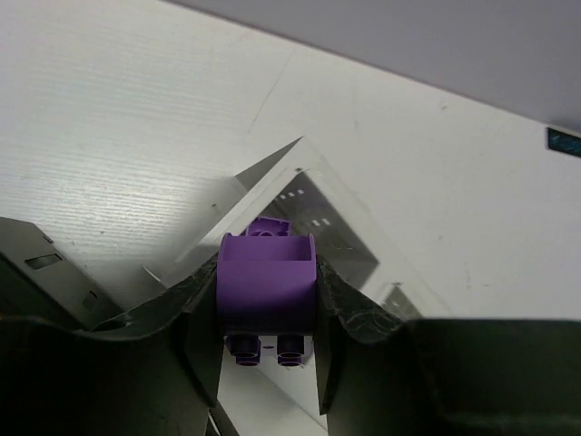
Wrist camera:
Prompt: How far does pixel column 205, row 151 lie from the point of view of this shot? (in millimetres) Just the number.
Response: 304

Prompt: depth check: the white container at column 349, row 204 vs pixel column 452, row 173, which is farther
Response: pixel column 452, row 173

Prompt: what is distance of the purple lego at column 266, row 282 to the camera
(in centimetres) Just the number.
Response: 11.9

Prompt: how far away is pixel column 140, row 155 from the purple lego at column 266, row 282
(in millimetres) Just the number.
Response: 208

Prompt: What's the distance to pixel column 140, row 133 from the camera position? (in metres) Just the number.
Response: 0.283

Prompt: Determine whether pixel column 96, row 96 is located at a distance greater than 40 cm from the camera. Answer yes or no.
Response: no

